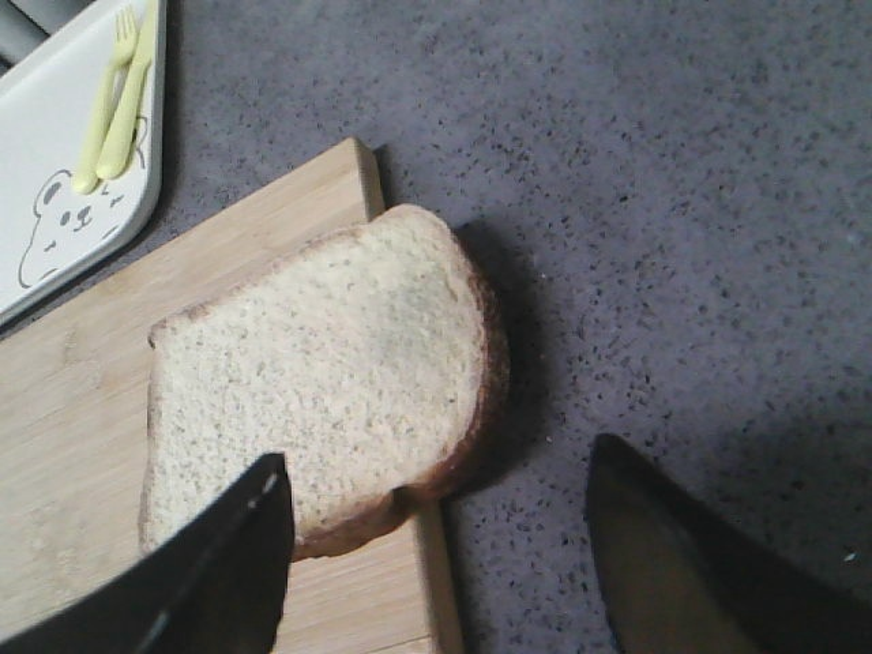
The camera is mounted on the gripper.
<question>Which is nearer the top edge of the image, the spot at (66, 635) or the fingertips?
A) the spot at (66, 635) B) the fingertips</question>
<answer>B</answer>
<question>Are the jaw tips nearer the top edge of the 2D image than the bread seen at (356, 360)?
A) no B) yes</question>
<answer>A</answer>
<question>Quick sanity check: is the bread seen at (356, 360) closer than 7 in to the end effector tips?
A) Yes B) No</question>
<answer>A</answer>
